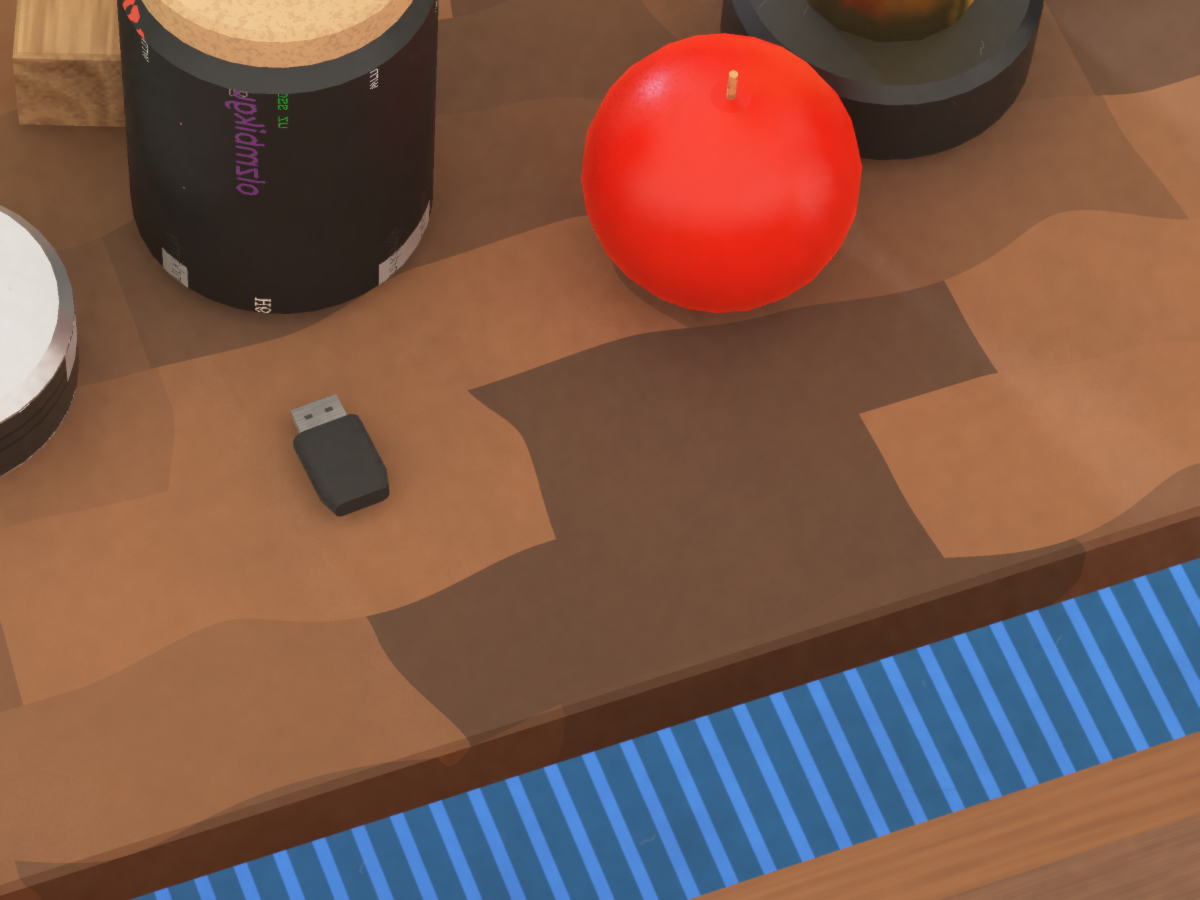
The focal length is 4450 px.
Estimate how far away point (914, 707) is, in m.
2.228
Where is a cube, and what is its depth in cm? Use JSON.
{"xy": [68, 63], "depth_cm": 127.8}
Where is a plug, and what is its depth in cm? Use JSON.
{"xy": [339, 456], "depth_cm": 123.9}
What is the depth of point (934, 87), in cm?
128.6
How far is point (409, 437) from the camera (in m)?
1.254
